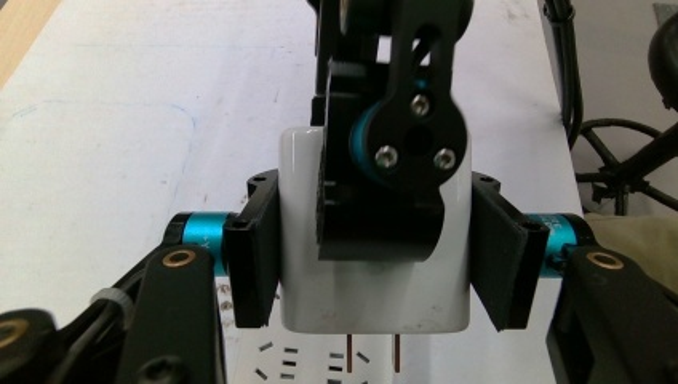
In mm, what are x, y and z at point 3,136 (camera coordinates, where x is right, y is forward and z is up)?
(-290, 298, 48)

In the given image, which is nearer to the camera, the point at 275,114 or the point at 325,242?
the point at 325,242

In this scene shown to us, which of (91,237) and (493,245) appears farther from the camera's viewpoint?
(91,237)

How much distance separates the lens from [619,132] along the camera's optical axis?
102.1 centimetres

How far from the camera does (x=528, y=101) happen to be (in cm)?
28.6

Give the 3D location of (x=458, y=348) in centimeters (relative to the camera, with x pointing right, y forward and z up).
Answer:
(7.3, 21.2, -9.6)

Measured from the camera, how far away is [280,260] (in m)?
0.088

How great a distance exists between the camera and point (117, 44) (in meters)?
0.341

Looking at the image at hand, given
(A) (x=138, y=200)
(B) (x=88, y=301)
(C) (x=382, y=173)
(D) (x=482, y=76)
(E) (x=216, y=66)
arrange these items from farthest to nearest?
1. (E) (x=216, y=66)
2. (D) (x=482, y=76)
3. (A) (x=138, y=200)
4. (B) (x=88, y=301)
5. (C) (x=382, y=173)

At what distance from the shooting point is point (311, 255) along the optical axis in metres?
0.083

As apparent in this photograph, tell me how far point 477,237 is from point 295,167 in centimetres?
4.8

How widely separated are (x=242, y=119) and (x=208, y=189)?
0.068 metres

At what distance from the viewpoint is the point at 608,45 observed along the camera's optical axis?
1.167 meters

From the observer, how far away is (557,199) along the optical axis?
249mm

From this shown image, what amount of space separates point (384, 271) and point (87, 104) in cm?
34.3

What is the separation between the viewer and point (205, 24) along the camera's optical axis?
346mm

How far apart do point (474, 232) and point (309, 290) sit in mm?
43

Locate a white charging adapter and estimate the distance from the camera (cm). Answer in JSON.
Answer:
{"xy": [376, 301], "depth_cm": 8.3}
